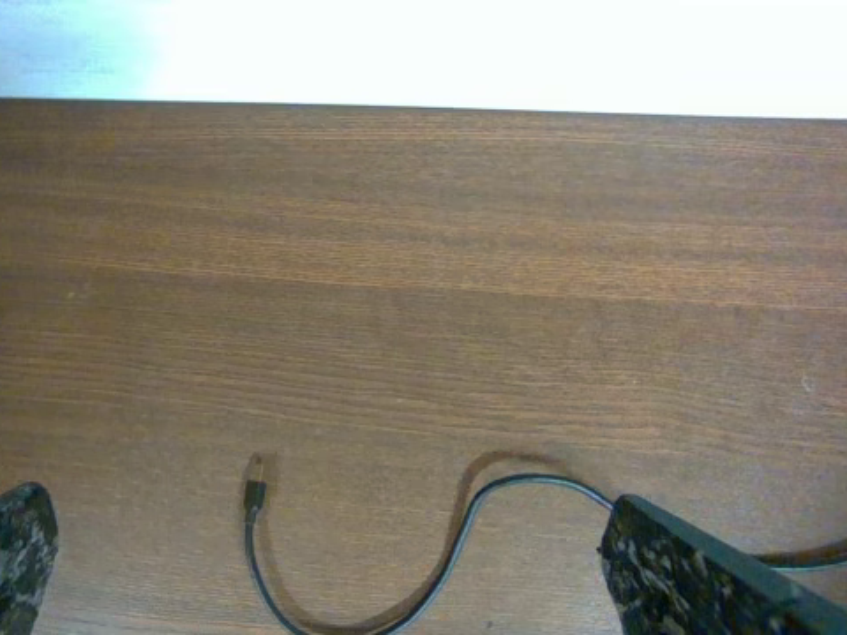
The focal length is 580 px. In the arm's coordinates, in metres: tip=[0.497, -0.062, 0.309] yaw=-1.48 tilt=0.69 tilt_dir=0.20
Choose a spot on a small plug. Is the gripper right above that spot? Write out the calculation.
Small plug: pixel (256, 485)
Where the gripper would land: (377, 468)
Error right in the picture: about -0.087 m
Error up in the picture: about -0.013 m
Picture right, in the arm's axes = (cos(yaw), sin(yaw)) = (cos(-1.48), sin(-1.48)) = (0.091, -0.996)
Picture up, in the arm's axes = (-sin(yaw), cos(yaw)) = (0.996, 0.091)
Move = error right * picture right + error up * picture up = -0.087 * (0.091, -0.996) + (-0.013) * (0.996, 0.091) = (-0.021, 0.085) m
Target = tip + move = (0.497, -0.062) + (-0.021, 0.085) = (0.476, 0.023) m
Distance to move = sqrt((-0.021)^2 + 0.085^2) = 0.088 m
Lined up (within 0.02 m)? 0.088 >= 0.02, so no
